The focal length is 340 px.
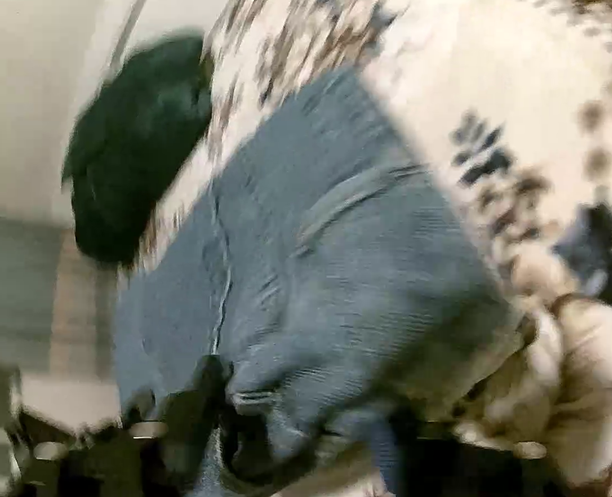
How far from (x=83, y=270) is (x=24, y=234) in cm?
53.5

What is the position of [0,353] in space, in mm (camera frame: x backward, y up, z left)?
(-1219, -528, 1649)

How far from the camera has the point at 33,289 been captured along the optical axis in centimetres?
158.6

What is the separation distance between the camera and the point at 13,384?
4.205 feet

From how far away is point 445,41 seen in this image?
1.048ft

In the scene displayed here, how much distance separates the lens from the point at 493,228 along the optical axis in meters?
0.257

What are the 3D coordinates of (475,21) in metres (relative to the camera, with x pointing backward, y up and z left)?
(-0.287, 0.258, -0.192)

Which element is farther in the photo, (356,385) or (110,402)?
(110,402)

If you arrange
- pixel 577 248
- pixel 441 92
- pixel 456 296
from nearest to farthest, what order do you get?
1. pixel 456 296
2. pixel 577 248
3. pixel 441 92

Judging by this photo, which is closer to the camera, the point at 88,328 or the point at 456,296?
the point at 456,296

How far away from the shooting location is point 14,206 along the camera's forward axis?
66.46 inches

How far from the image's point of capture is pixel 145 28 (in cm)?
131.2

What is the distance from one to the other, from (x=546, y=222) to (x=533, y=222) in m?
0.012

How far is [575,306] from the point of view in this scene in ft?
0.626

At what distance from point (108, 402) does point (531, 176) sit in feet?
6.676

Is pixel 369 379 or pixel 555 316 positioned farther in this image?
pixel 555 316

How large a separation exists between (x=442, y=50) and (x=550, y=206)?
0.221 meters

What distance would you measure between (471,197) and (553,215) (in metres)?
0.080

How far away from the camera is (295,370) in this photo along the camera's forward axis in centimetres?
10.3

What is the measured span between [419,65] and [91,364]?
6.621 ft

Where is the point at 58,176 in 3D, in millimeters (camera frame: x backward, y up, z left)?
(-1725, 495, 1565)

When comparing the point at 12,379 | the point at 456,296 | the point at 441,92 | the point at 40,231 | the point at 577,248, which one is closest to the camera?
the point at 456,296

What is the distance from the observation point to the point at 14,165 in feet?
4.985
